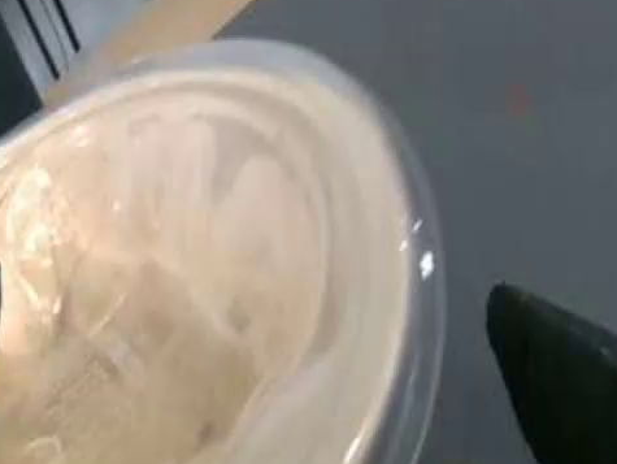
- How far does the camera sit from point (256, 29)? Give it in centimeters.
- Depth: 44.5 cm.
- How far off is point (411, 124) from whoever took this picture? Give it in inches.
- Somewhere near 10.8 in.
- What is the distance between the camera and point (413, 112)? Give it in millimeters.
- Roughly 280 mm.
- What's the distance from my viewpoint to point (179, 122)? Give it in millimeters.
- About 191 mm.
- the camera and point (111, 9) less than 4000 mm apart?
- yes
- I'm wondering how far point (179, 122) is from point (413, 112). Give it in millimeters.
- It's about 121 mm.
